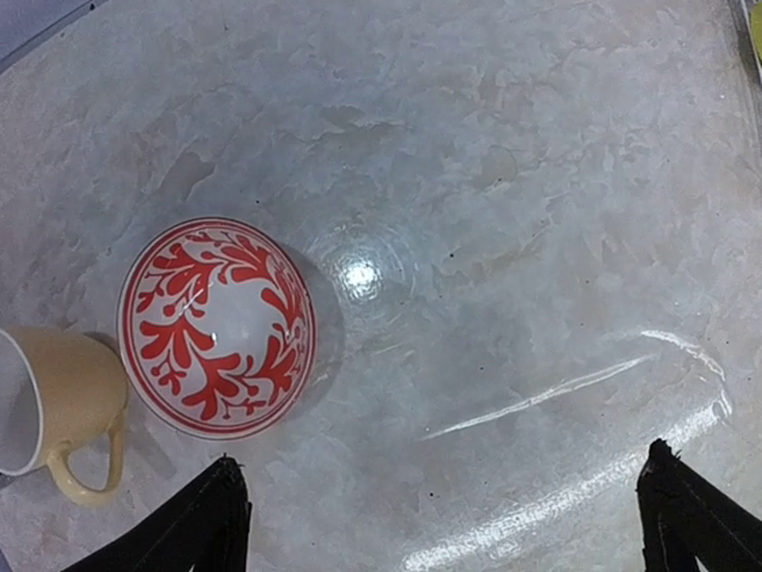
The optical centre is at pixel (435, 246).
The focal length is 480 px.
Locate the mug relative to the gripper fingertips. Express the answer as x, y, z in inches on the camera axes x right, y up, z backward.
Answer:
-7.9, -0.8, -4.0
